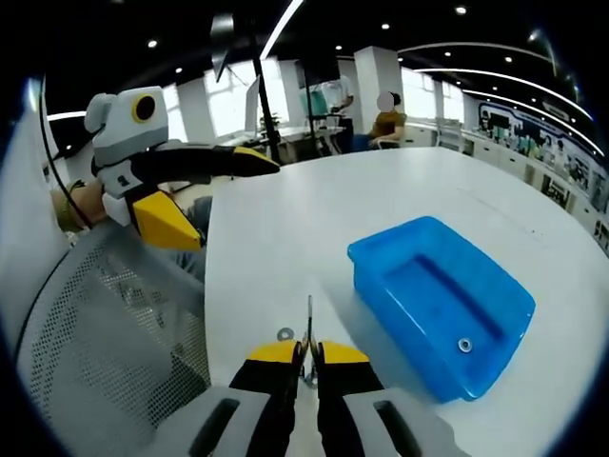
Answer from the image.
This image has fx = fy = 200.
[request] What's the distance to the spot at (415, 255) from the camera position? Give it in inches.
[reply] 8.8 in
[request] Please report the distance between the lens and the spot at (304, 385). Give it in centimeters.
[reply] 13.3 cm
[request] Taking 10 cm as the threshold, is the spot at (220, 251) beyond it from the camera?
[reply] Yes
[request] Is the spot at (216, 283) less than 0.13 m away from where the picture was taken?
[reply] No
